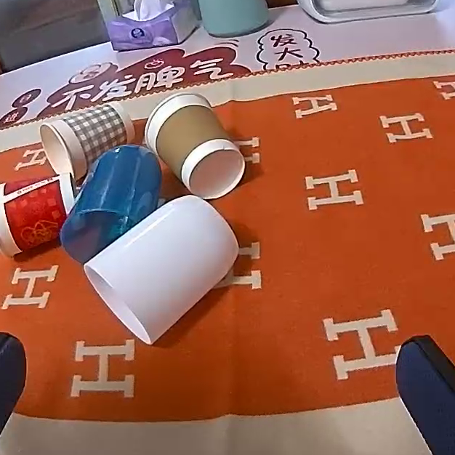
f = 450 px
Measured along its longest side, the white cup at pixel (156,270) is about 11.0 centimetres.
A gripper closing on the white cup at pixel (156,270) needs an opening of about 6.9 centimetres.
